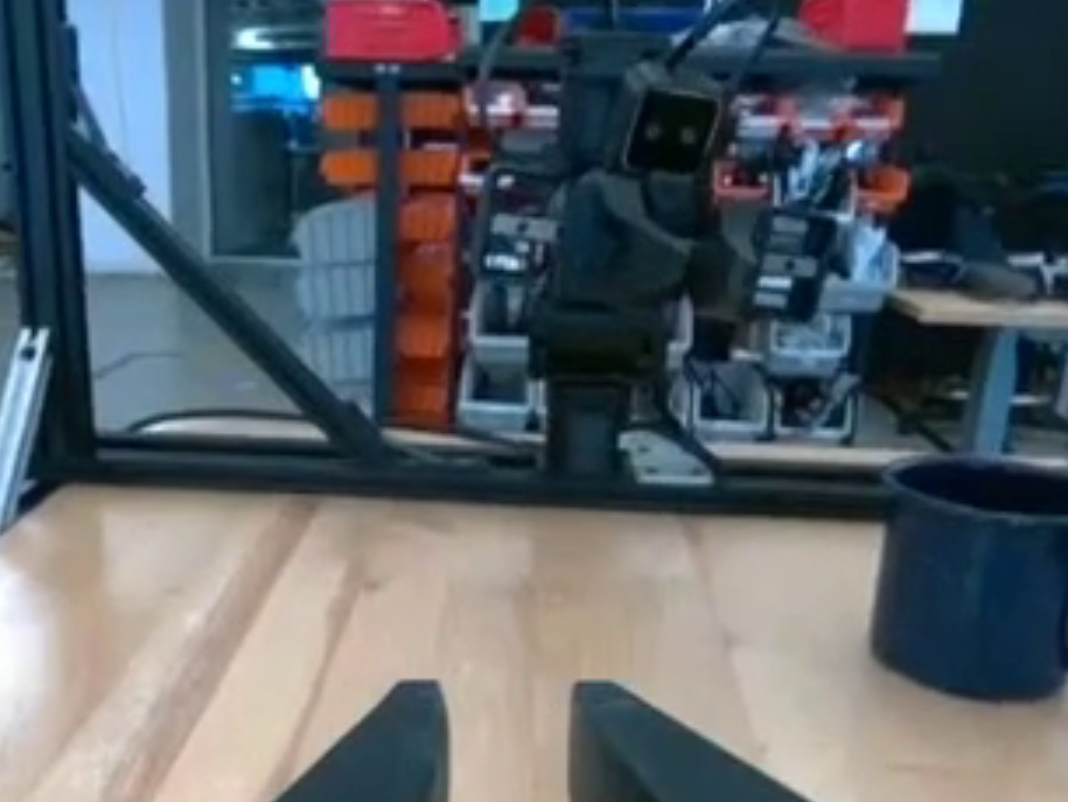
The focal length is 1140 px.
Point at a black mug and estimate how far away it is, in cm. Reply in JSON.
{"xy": [996, 537], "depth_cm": 47.6}
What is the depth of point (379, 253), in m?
2.596
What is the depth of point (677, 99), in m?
0.568
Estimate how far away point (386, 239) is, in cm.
259.5
